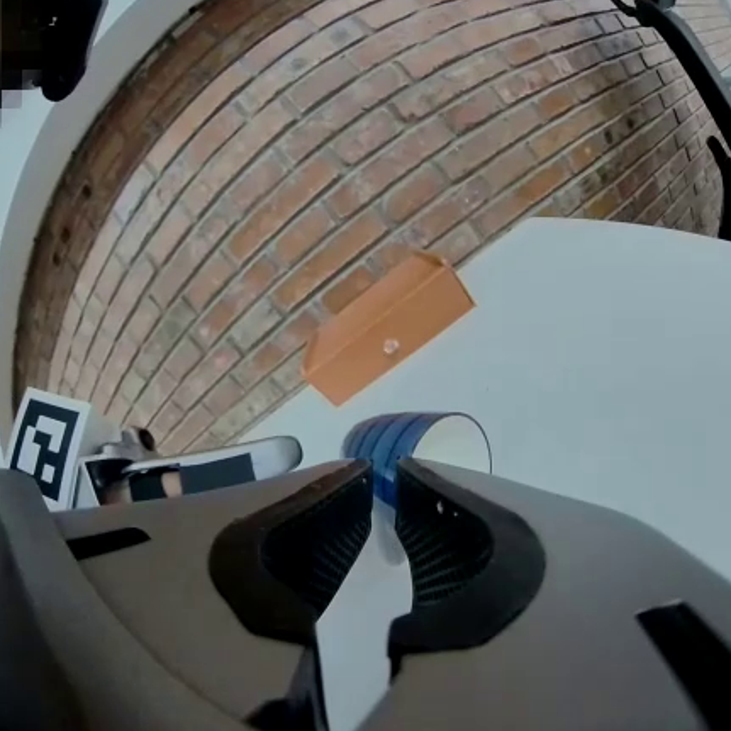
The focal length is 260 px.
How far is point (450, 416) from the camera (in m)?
0.140
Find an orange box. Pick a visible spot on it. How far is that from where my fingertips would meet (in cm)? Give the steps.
Where the fingertips would meet: at (359, 456), depth ≈ 10.7 cm
Orange box: at (421, 297), depth ≈ 30.8 cm
Forward = object depth - fingertip depth = 30.8 - 10.7 = 20.1 cm
Right of the fingertips ≈ 6.2 cm
Down from the fingertips ≈ -9.9 cm
Distance = √(forward² + right² + down²) = √(20.1² + 6.2² + (-9.9)²) = 23.2 cm
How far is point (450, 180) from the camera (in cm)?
38.0
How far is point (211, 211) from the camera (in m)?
0.363
